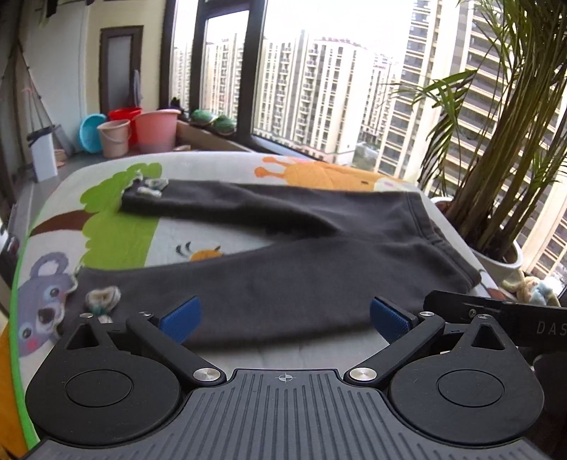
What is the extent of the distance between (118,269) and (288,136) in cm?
139.1

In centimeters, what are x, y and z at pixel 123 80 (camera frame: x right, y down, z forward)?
(-152.3, -144.1, 184.5)

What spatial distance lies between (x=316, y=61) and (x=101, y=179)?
4.009ft

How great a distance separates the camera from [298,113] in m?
1.358

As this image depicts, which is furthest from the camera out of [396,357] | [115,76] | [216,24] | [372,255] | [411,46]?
[115,76]

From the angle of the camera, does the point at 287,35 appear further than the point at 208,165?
Yes

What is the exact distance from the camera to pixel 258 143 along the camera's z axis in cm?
148.7

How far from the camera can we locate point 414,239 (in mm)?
308

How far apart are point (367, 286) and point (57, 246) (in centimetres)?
34.2

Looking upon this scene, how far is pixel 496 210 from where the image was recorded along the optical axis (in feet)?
1.589

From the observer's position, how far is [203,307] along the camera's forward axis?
0.650 feet

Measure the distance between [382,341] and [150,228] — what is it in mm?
264

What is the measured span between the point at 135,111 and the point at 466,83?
7.619 feet

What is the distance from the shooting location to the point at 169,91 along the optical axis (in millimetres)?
2136

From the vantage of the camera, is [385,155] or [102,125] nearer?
[385,155]

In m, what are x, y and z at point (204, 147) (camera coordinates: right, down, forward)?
(-0.565, -0.598, 1.734)

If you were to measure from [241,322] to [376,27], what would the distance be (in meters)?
1.309

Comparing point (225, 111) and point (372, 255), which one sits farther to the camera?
point (225, 111)

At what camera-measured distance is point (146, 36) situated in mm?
1727

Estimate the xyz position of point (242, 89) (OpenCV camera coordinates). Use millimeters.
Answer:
(-262, -878, 1441)

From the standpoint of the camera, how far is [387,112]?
1.064 m

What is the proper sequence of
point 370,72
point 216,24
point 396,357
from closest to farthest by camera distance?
point 396,357
point 370,72
point 216,24

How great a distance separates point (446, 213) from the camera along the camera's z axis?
61.4 cm
